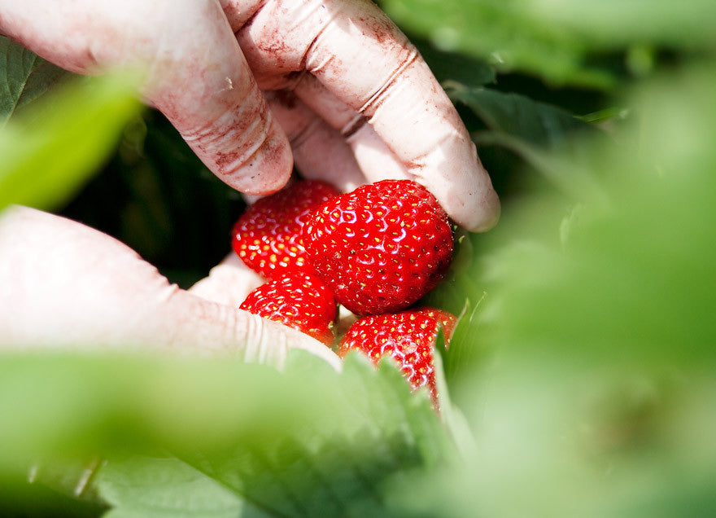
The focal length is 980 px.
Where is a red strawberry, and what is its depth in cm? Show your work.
Pixel: (380, 245)
Endpoints: (308, 260), (451, 232)
Size in pixels = √((451 − 308)² + (260 − 232)²) = 146 px
True size ≈ 3.2 cm
Depth = focal length × true size ÷ size in pixels = 980 × 3.2 ÷ 146 = 21.5 cm
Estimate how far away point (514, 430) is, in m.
0.101
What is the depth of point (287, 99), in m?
0.238
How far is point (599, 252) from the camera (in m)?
0.097
